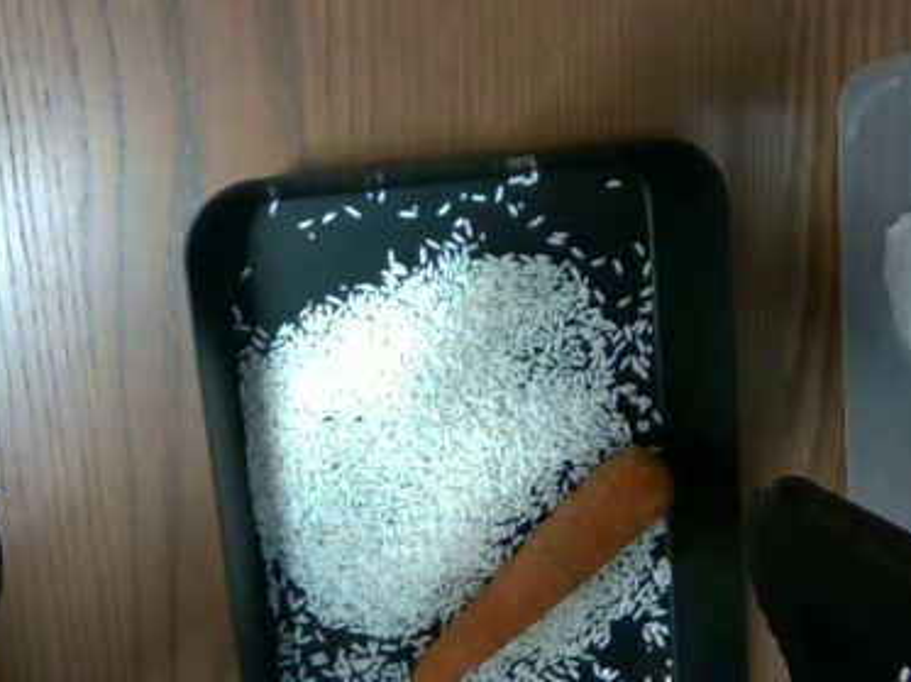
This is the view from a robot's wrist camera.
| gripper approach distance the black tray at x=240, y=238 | 19.6 centimeters |
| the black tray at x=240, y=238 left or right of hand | left |
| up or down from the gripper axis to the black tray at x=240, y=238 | down |
